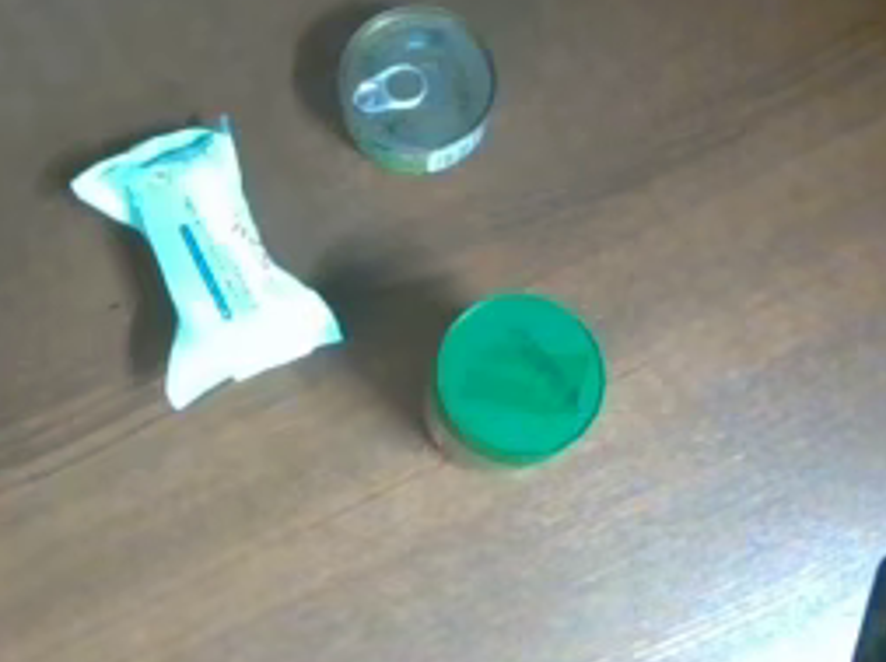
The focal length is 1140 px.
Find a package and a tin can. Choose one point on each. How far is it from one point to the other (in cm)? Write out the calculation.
Package: at (162, 187), depth ≈ 52.4 cm
Tin can: at (418, 64), depth ≈ 54.4 cm
Difference across the image ≈ 13.3 cm
Depth difference = 54.4 - 52.4 = 2.0 cm
Straight-line distance = sqrt(difference across the image^2 + depth difference^2) = sqrt(13.3^2 + 2.0^2) = 13.4 cm
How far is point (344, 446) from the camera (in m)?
0.521
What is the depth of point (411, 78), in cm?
54.2
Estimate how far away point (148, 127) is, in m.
0.576
